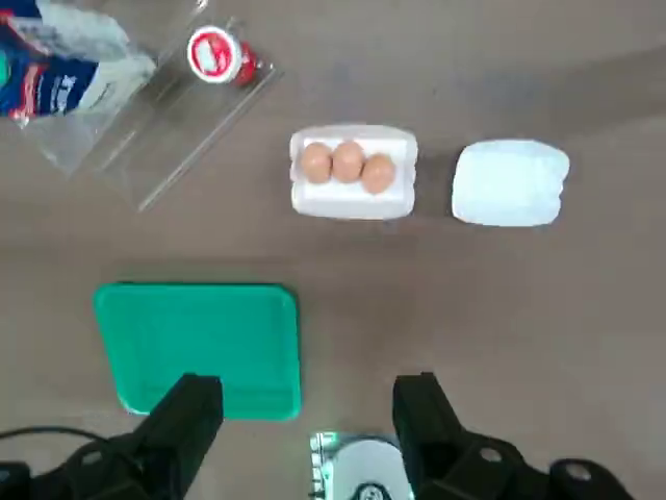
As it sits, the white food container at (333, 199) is 29 mm tall.
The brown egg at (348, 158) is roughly 39 mm across.
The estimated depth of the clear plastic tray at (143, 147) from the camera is 580 mm.
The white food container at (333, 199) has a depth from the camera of 568 mm.
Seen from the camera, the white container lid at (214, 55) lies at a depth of 432 mm.
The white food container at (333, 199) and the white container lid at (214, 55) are 231 mm apart.
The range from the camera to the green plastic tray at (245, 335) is 678 mm.
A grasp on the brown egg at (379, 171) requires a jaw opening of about 53 mm.
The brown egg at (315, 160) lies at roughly 540 mm from the camera.
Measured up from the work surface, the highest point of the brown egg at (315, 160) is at 34 mm.
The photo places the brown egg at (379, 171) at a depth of 543 mm.
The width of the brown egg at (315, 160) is 42 mm.
